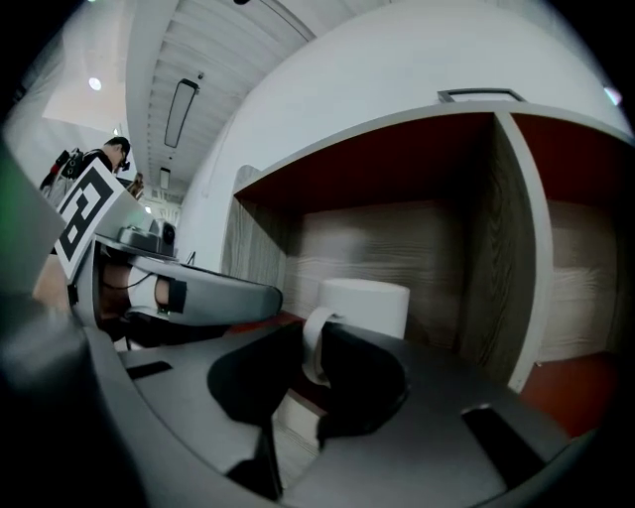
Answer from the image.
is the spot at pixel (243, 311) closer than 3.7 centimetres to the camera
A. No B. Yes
A
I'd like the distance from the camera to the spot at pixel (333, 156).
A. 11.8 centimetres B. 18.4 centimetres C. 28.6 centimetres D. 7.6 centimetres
A
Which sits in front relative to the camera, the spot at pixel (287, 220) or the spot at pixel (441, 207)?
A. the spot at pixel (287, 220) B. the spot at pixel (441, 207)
B
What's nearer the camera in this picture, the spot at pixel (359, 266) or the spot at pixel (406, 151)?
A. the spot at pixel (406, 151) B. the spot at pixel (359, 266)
A
